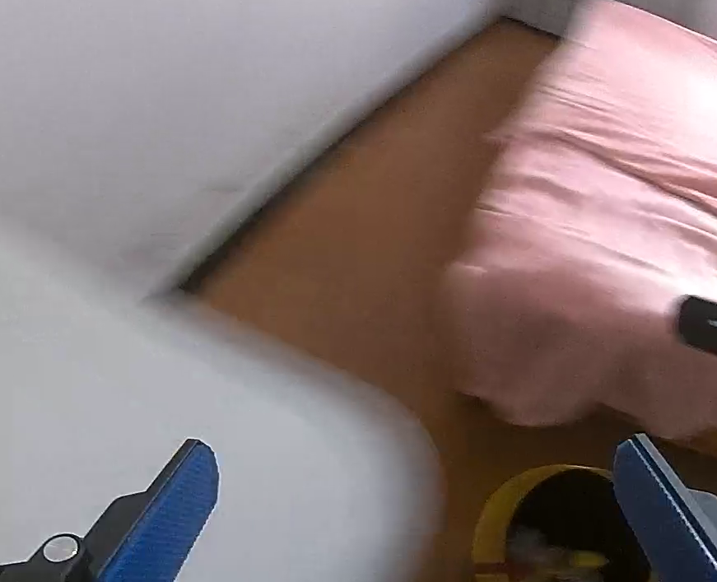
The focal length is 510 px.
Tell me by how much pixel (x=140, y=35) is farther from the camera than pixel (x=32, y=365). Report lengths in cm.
47.5 cm

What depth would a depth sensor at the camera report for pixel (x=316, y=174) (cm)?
140.0 cm

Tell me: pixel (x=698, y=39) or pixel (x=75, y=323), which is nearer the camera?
pixel (x=75, y=323)

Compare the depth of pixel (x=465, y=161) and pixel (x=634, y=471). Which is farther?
pixel (x=465, y=161)

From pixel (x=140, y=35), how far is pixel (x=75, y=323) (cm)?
65.2 cm

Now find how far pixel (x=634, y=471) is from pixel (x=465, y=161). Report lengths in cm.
152.1 cm

